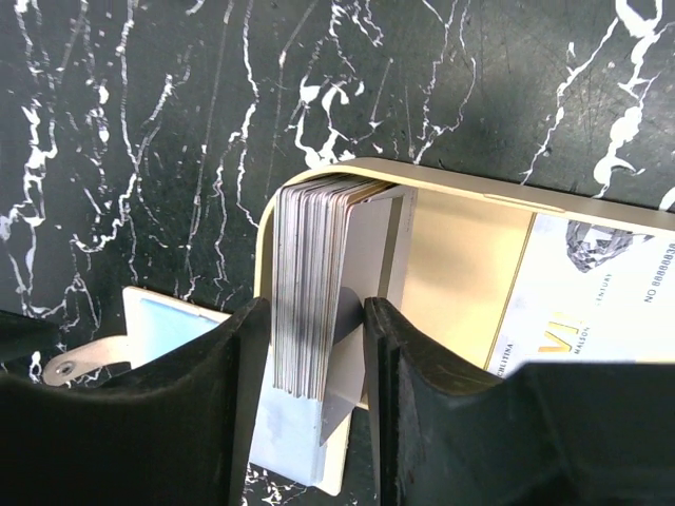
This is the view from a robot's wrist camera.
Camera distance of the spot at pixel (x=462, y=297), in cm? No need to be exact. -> 19 cm
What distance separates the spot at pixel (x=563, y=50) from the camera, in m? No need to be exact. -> 0.15 m
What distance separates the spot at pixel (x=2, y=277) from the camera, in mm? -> 316 mm
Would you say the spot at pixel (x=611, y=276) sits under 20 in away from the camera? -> Yep
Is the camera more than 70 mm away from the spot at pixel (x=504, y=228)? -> Yep
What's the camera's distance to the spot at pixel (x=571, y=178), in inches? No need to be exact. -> 6 in
